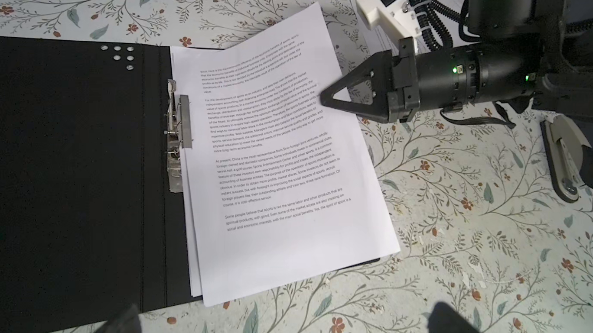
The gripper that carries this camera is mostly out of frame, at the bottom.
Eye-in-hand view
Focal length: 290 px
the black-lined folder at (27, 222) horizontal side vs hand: Left.
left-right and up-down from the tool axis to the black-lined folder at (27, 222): 23.0 cm to the left; 8.3 cm down.
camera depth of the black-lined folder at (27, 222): 26.5 cm.
